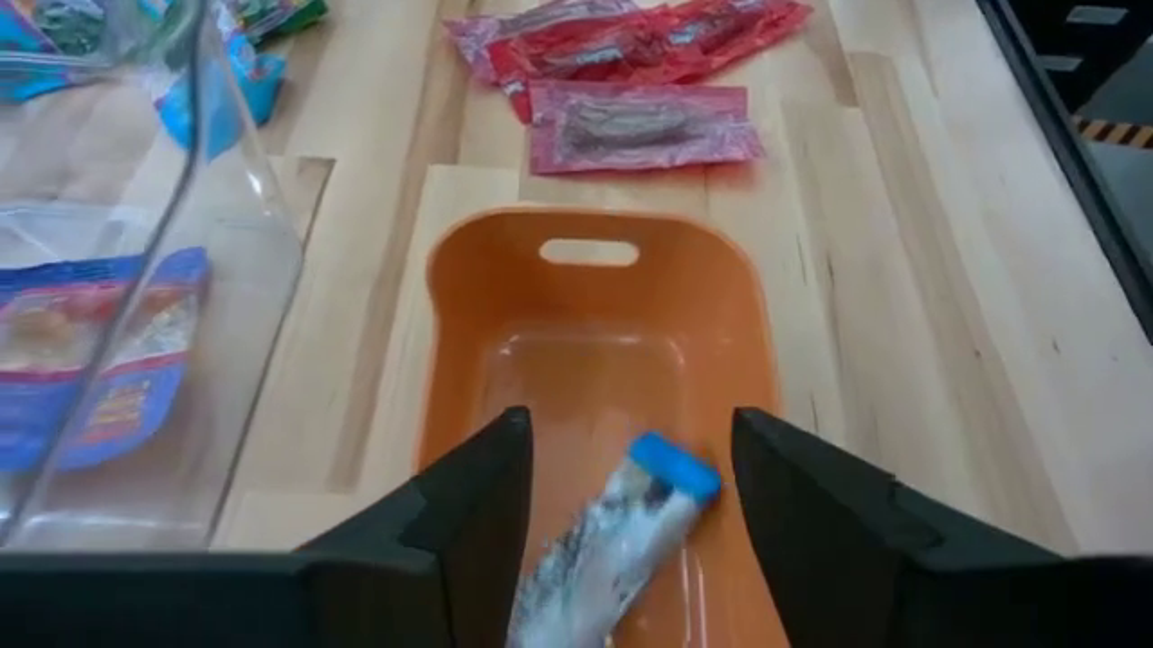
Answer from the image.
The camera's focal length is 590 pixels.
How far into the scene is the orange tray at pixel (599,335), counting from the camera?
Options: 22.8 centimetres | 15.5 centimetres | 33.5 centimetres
22.8 centimetres
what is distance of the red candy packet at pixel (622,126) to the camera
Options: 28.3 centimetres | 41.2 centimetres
28.3 centimetres
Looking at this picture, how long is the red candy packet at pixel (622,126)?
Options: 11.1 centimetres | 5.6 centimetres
11.1 centimetres
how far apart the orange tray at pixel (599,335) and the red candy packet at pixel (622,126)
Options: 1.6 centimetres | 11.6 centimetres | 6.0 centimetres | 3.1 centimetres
11.6 centimetres
